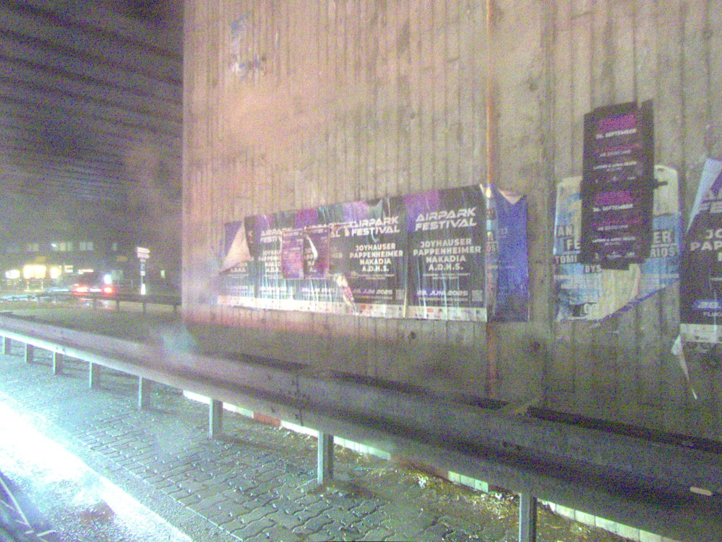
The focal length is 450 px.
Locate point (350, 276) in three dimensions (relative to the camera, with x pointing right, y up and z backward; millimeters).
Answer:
(-77, -43, -3436)

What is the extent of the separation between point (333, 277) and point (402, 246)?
674mm

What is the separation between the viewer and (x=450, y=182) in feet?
9.53

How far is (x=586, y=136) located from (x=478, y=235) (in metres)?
0.78

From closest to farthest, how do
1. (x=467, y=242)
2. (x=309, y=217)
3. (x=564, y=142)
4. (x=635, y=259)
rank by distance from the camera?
(x=635, y=259) → (x=564, y=142) → (x=467, y=242) → (x=309, y=217)

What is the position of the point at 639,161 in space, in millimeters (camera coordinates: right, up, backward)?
(1382, 529, -2220)

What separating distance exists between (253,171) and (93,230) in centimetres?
6160

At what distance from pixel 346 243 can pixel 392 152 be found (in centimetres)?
75

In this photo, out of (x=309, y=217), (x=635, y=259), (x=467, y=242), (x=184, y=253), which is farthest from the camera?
(x=184, y=253)

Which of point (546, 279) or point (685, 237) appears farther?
point (546, 279)

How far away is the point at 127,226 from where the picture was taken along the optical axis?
32482 millimetres

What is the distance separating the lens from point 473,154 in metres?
2.81

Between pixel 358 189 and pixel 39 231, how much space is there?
231ft

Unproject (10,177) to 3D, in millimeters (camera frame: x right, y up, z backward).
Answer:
(-12543, 3264, -16254)

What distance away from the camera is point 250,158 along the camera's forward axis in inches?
166

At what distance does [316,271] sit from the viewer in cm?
368

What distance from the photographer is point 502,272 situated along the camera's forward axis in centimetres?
274

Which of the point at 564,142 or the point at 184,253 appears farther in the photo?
the point at 184,253

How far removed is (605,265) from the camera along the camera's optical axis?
7.65ft

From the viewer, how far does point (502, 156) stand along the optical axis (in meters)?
2.73

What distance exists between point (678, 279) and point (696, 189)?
0.42 m

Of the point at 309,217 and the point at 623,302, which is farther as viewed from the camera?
the point at 309,217

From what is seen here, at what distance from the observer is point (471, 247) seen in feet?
9.25
